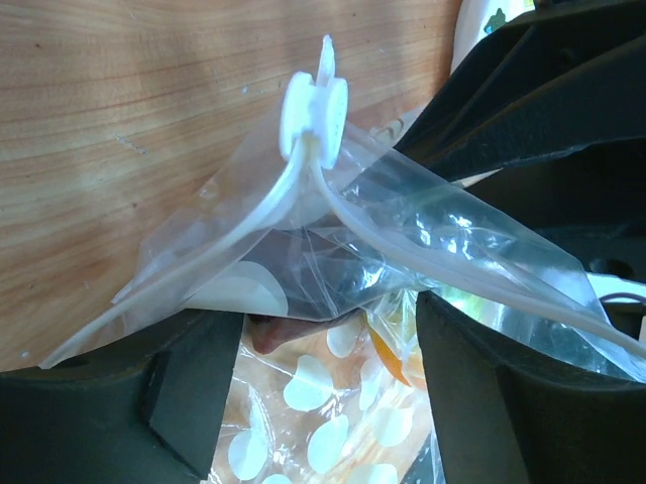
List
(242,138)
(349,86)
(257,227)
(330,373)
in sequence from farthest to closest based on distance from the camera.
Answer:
(330,373) → (349,86) → (242,138) → (257,227)

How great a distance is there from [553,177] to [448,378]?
7.5cm

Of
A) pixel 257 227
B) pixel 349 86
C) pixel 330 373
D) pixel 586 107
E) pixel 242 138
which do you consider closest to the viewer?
pixel 586 107

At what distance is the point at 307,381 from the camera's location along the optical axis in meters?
0.192

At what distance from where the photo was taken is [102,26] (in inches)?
4.10

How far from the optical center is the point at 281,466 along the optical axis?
7.35 inches

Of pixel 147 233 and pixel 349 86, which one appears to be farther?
pixel 349 86

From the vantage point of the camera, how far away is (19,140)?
9.4cm

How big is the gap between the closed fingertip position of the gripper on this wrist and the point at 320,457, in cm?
11.4

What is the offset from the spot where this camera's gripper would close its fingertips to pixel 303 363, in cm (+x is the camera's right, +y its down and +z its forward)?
(-1.2, 3.8, 4.0)

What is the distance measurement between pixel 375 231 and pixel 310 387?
11.8cm

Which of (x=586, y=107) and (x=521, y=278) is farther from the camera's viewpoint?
(x=521, y=278)

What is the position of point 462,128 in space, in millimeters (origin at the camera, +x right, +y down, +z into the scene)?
(41, -36, 122)

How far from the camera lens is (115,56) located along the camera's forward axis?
108 millimetres

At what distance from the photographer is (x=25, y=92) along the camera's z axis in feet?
0.308

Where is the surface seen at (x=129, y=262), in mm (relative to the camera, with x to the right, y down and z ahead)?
(-61, 5, 119)

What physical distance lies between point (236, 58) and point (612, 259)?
0.134 metres

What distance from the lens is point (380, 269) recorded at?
4.96 inches

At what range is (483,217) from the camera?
0.383ft

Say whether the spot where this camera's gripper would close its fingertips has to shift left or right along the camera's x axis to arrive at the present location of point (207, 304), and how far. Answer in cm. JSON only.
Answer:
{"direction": "left", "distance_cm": 3.4}

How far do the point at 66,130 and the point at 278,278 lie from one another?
69 millimetres

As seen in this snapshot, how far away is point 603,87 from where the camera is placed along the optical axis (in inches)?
3.19

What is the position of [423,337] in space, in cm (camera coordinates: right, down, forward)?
(3.2, 3.1, 13.4)

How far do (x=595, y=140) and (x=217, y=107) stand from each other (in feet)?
0.365

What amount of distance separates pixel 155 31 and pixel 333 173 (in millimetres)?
68

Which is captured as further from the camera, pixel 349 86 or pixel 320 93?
pixel 349 86

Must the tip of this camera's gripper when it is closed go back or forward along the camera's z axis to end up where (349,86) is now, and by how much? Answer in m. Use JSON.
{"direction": "forward", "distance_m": 0.037}
